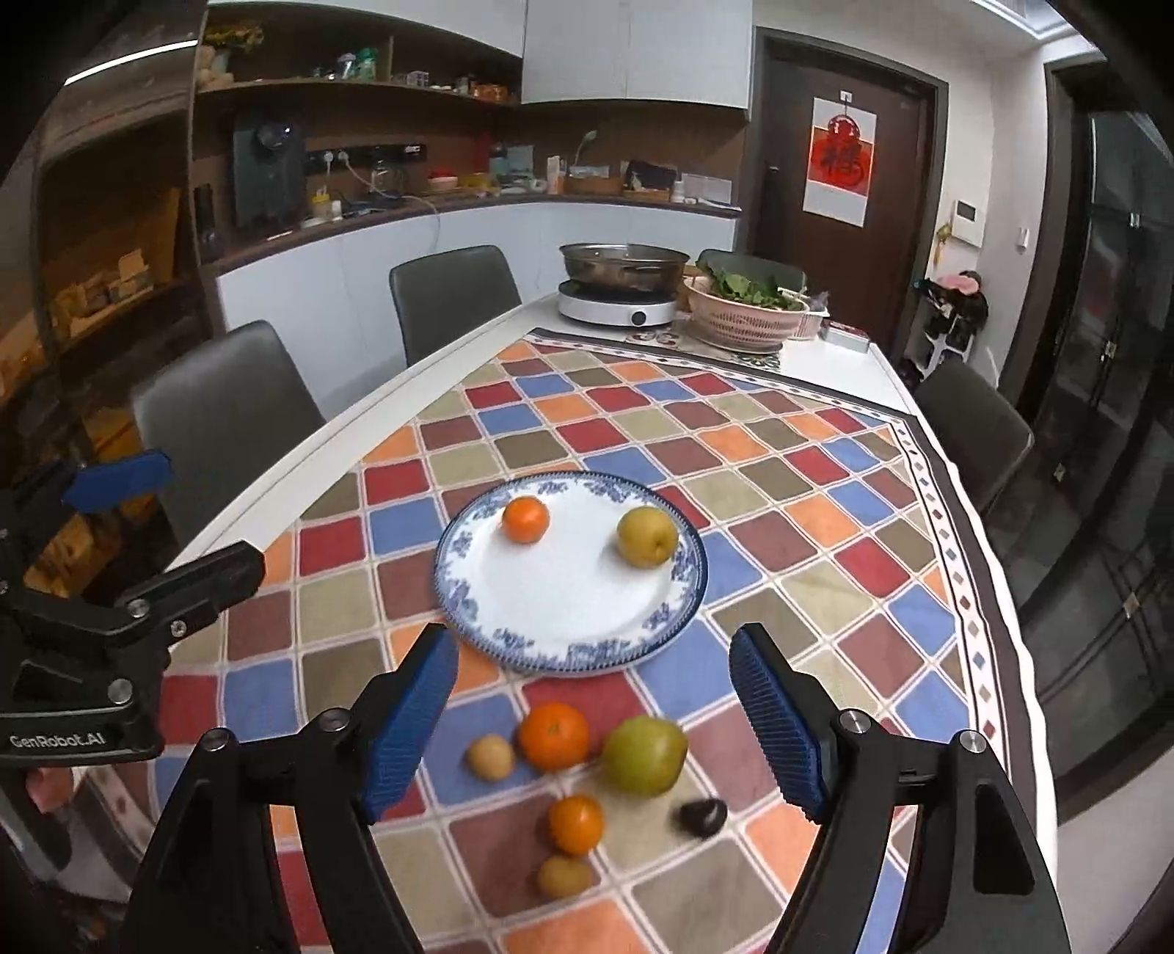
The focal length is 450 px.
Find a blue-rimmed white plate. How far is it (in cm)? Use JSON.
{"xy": [560, 604], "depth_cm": 33.5}
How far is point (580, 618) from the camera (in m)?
0.326
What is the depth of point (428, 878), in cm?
17.6
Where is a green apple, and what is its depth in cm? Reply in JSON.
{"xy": [646, 750], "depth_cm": 21.2}
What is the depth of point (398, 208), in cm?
107.6
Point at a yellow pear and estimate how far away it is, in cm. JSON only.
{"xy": [646, 534], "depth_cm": 34.5}
